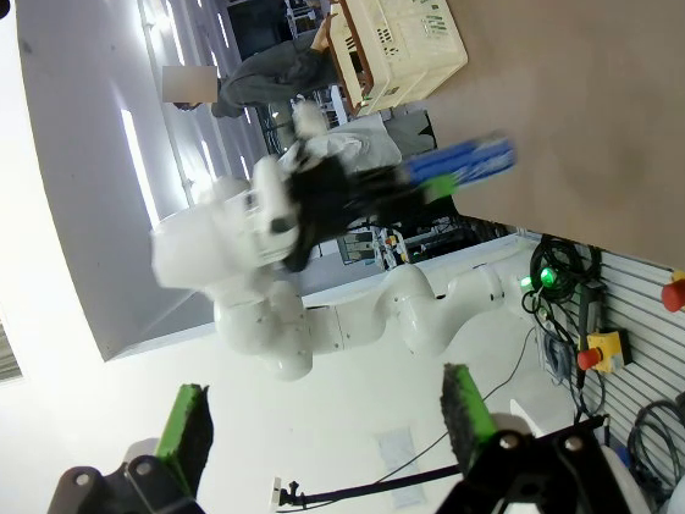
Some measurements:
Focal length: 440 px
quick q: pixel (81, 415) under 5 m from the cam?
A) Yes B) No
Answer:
A)
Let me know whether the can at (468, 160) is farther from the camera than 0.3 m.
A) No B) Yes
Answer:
B)
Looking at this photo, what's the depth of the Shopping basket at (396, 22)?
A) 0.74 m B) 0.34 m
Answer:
A)
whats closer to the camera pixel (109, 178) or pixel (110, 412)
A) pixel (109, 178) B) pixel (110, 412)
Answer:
B)
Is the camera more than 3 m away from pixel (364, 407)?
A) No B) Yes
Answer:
A)
